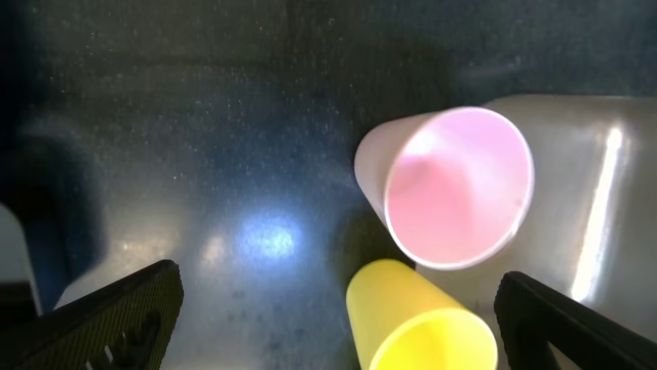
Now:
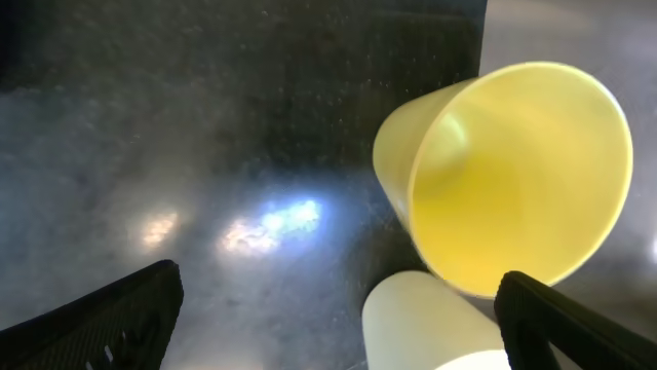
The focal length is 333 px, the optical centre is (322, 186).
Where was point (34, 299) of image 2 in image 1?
out of view
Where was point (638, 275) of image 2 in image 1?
hidden
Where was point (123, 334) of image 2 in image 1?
on the gripper
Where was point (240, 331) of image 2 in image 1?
out of view
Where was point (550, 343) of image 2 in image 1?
on the gripper
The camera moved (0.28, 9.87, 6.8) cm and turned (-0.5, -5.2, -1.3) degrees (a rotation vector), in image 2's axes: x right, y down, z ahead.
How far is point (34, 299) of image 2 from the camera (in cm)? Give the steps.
Match in image 1: out of view, so can't triangulate
Depth ≈ 17.3 cm
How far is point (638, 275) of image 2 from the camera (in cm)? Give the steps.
Match in image 1: hidden, so can't triangulate
Depth ≈ 23.7 cm
